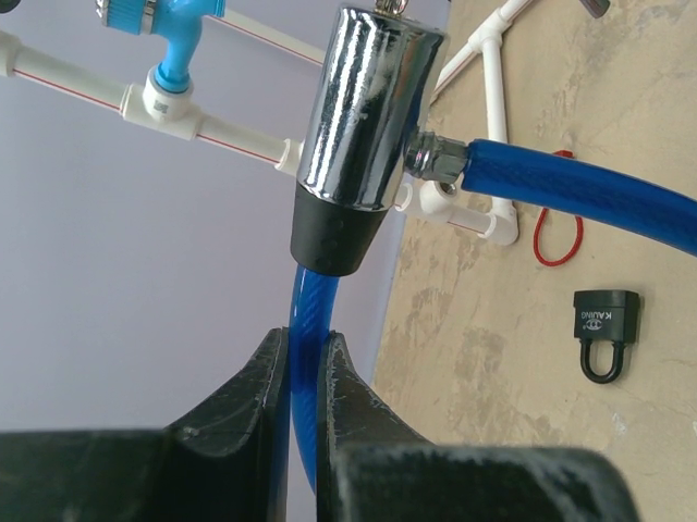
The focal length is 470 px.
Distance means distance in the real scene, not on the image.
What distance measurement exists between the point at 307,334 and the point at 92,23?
76.2cm

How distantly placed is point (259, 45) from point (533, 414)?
2.291 ft

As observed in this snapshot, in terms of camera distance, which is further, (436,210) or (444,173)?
(436,210)

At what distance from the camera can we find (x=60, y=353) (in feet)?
2.189

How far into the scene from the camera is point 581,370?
479 mm

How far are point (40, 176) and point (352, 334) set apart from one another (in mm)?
558

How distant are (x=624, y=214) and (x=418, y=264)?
0.690m

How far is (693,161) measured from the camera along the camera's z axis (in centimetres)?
43.6

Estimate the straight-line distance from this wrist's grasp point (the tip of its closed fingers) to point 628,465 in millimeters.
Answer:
403

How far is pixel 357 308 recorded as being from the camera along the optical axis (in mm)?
867

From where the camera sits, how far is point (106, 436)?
33 millimetres

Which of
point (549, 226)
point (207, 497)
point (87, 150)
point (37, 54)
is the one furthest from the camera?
point (87, 150)

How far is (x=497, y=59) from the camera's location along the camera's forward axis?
721 mm

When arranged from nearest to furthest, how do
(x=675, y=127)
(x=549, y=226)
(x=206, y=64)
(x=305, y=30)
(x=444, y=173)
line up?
(x=444, y=173), (x=675, y=127), (x=549, y=226), (x=206, y=64), (x=305, y=30)

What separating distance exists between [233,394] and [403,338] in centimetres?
70.5

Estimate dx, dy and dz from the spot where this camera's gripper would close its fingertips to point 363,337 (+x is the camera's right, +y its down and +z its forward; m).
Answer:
(0.039, 0.116, 0.718)

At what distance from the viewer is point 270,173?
79.5 cm

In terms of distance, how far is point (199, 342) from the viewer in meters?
0.744

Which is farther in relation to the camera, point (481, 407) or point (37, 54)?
point (481, 407)

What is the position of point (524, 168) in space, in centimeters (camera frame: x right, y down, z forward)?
(4.0, -2.1, 10.8)

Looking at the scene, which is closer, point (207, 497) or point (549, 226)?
point (207, 497)

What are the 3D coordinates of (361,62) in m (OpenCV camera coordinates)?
(0.002, -0.040, 0.094)

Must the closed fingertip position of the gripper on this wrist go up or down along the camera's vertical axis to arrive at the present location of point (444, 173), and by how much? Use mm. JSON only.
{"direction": "up", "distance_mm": 46}

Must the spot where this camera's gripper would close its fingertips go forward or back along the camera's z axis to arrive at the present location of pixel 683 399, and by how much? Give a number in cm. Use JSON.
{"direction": "forward", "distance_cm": 24.3}

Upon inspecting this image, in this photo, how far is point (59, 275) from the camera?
0.668m

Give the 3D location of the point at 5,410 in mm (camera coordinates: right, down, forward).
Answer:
(-487, 213, 641)

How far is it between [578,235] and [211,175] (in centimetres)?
54.1
